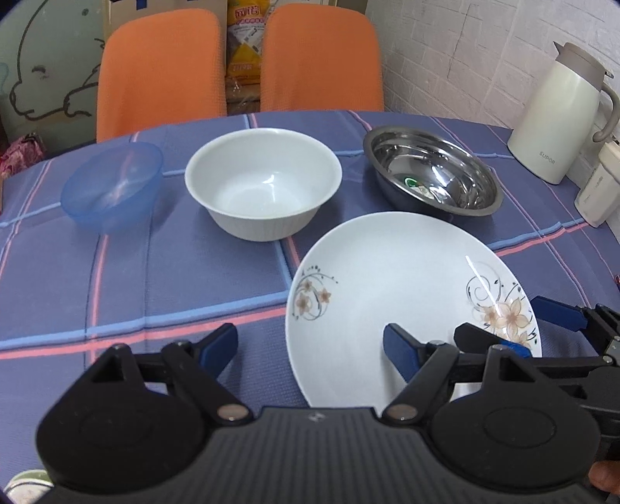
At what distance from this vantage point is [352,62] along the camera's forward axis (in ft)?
2.293

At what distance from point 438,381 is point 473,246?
0.164 m

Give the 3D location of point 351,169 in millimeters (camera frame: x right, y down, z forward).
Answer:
(33, -92, 288)

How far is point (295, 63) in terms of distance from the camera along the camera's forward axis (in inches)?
25.78

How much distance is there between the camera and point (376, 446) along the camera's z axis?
0.050m

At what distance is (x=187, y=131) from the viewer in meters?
0.306

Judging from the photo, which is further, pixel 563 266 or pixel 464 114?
pixel 464 114

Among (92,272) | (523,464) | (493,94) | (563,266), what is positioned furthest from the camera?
(493,94)

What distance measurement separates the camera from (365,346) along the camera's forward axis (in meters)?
0.174

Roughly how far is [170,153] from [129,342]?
0.214 metres

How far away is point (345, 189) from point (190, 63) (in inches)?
23.68

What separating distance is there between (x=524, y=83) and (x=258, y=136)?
62.4cm

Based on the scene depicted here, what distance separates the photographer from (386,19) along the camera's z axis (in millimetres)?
800

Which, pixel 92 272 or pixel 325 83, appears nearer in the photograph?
pixel 92 272

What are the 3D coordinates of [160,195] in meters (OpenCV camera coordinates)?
(-0.146, -0.057, 0.233)

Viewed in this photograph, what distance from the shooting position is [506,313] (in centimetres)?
18.4

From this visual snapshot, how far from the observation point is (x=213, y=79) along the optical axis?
1.881ft

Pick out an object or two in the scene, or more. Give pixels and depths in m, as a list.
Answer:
- plate (388, 295): 0.198 m
- white bowl (264, 186): 0.246 m
- blue bowl (112, 186): 0.232 m
- tablecloth (155, 279): 0.182 m
- steel bowl (432, 171): 0.280 m
